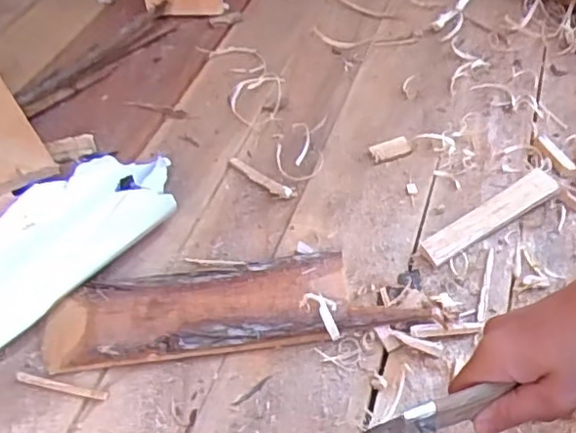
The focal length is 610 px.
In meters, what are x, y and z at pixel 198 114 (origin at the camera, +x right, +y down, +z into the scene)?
(-0.093, -0.108, 0.713)

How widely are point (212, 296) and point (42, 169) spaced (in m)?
0.24

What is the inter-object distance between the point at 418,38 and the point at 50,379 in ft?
1.84

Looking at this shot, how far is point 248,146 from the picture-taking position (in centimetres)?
68.7

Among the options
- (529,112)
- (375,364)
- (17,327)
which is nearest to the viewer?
(375,364)

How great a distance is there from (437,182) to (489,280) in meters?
0.13

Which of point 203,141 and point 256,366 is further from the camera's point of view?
point 203,141

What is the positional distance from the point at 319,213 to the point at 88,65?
1.148ft

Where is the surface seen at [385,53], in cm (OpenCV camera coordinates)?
(12.1, -19.8, 76.8)

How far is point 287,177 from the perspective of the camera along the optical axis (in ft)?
2.10

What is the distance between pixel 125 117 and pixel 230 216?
18.9 centimetres

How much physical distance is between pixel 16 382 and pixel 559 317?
414 millimetres

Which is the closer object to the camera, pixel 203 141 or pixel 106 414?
pixel 106 414

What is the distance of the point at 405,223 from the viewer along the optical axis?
0.57 meters

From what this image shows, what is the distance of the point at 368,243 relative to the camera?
566 mm

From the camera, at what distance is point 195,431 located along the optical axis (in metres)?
0.46

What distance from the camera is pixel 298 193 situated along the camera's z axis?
622mm

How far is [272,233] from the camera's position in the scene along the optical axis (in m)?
0.60

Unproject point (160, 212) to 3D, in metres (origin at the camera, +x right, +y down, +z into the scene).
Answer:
(-0.110, -0.002, 0.579)

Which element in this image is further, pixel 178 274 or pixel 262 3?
pixel 262 3

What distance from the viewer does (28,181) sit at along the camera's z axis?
635 mm

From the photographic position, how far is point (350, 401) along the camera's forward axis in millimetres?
458

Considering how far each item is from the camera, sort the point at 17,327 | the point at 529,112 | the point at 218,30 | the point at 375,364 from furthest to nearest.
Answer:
1. the point at 218,30
2. the point at 529,112
3. the point at 17,327
4. the point at 375,364
